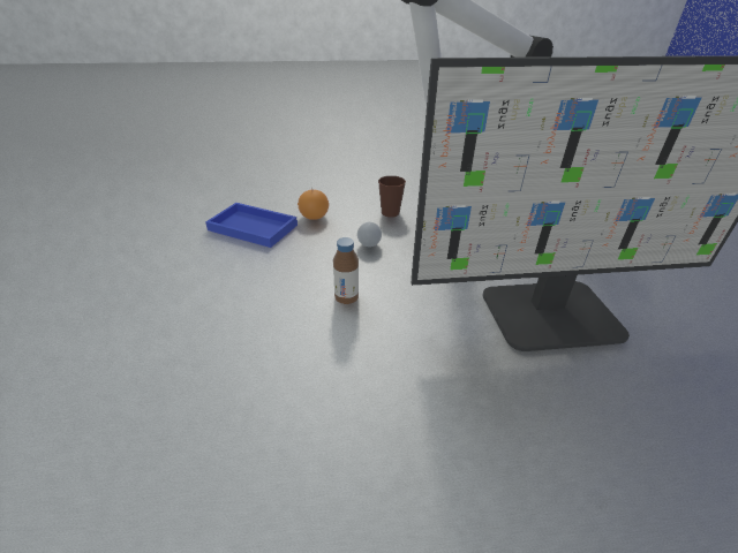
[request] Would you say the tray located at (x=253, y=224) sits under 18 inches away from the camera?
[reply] no
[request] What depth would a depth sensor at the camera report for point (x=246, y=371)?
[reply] 25.7 inches
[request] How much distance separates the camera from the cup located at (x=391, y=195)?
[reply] 40.2 inches
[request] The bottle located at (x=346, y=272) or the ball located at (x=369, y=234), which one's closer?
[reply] the bottle
